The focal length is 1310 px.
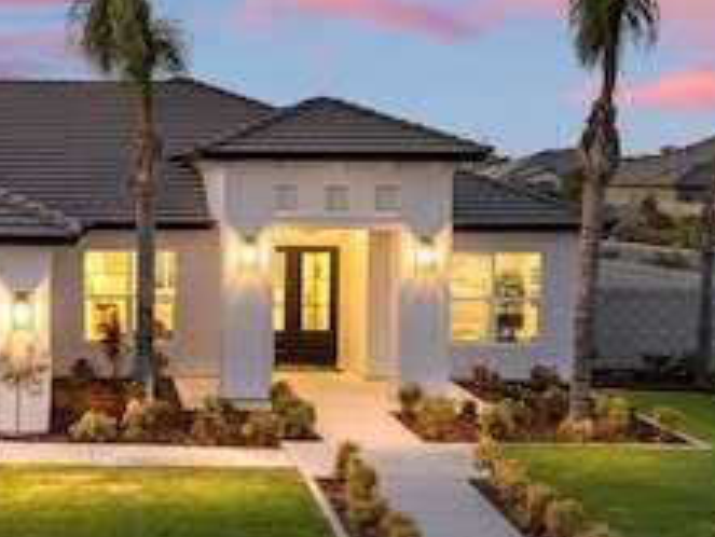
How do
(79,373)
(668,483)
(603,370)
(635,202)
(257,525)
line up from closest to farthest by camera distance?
(257,525), (668,483), (79,373), (603,370), (635,202)

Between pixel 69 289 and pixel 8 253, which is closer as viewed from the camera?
pixel 8 253

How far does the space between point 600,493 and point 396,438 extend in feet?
11.8

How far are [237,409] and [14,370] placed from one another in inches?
149

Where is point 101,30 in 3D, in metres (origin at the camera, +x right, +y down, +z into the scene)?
(-3.54, -3.33, 18.04)

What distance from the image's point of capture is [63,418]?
18678 millimetres

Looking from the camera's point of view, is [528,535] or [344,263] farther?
[344,263]

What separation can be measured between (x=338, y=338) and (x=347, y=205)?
4262 millimetres

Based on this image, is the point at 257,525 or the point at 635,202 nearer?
the point at 257,525

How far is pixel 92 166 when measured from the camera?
23802 mm

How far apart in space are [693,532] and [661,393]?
9.93 meters

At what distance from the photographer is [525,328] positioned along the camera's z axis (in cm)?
2454

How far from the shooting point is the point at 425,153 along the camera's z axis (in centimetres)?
2109

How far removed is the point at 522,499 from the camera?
14723 mm

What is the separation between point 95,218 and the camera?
72.9 feet

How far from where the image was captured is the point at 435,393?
21913mm

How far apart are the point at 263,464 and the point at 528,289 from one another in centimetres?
895

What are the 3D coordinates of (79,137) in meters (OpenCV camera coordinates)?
(-5.29, -2.52, 24.70)

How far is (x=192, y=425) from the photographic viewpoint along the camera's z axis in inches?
728

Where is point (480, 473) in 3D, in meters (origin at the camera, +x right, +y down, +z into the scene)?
(1.48, 2.56, 17.03)

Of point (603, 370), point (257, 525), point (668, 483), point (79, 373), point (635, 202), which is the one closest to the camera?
point (257, 525)

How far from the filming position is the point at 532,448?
61.4ft

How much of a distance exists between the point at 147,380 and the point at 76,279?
13.8 feet
